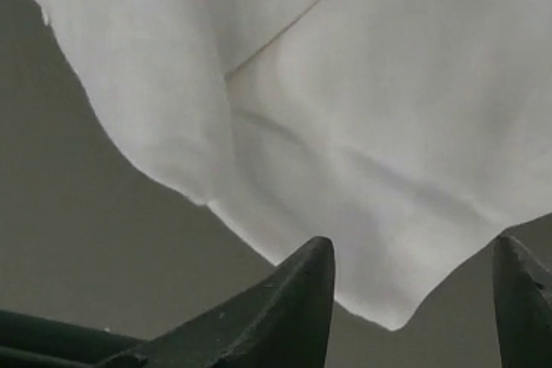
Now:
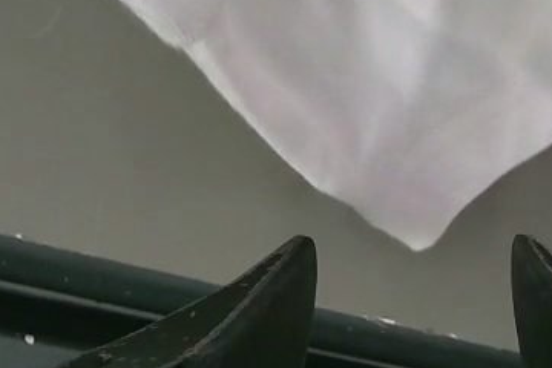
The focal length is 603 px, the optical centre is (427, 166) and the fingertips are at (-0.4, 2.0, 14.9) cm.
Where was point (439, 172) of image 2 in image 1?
[403, 271]
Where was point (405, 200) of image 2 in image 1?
[379, 294]
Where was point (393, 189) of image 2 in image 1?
[369, 285]
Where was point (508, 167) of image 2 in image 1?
[457, 264]
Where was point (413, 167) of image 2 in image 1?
[383, 270]
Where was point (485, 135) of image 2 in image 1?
[435, 241]
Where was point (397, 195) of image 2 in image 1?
[373, 291]
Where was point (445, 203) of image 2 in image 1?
[412, 292]
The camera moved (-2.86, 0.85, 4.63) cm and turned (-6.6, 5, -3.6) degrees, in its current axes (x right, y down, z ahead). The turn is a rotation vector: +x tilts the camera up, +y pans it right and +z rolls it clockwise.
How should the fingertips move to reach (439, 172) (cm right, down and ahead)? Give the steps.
In image 1: (403, 271)
Lens distortion: small
With the camera's turn undone = (403, 271) rotated by (6.6, -5, 3.6) degrees = (346, 198)
Shift in x = 346 - 439 = -93 px
Pixels from centre = 346 - 427 = -81 px
Depth = (focal length * move right - pixels from centre * move ahead) / shift = (603 * (-2.86) - (-81) * 4.63) / (-93) = (-1724.58 - (-375.03)) / (-93) = -1349.55 / (-93) = 14.5 cm
Right of the camera = (x - centre x) * depth / focal length = (439 - 427) * 14.5 / 603 = 0.3 cm
Down from the camera = (y - centre y) * depth / focal length = (172 - 166) * 14.5 / 603 = 0.1 cm
From the fingertips = (right, down, depth) - fingertips = (0.3, 0.1, 14.5) - (-0.4, 2.0, 14.9) = (0.7, -1.9, -0.4) cm
Would closing now pinch that exact spot? maybe
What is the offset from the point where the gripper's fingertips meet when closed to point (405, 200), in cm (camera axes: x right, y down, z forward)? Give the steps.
In image 1: (379, 294)
Lens distortion: small
With the camera's turn undone = (379, 294) rotated by (6.6, -5, 3.6) degrees = (321, 219)
Shift in x = 321 - 405 = -84 px
Pixels from centre = 321 - 427 = -106 px
Depth = (focal length * move right - pixels from centre * move ahead) / shift = (603 * (-2.86) - (-106) * 4.63) / (-84) = (-1724.58 - (-490.78)) / (-84) = -1233.8 / (-84) = 14.7 cm
Right of the camera = (x - centre x) * depth / focal length = (405 - 427) * 14.7 / 603 = -0.5 cm
Down from the camera = (y - centre y) * depth / focal length = (200 - 166) * 14.7 / 603 = 0.8 cm
From the fingertips = (right, down, depth) - fingertips = (-0.5, 0.8, 14.7) - (-0.4, 2.0, 14.9) = (-0.1, -1.2, -0.2) cm
Would closing now pinch that exact spot? maybe
